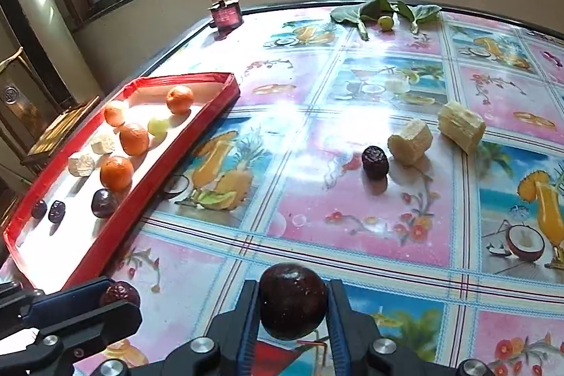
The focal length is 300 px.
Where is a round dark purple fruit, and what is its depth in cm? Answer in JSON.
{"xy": [293, 294], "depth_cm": 10.7}
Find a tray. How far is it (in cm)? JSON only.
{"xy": [75, 250], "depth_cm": 23.8}
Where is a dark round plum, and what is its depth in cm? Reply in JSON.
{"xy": [105, 204], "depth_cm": 23.7}
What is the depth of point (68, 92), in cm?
135.9
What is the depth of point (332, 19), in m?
0.44
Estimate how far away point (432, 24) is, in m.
0.38
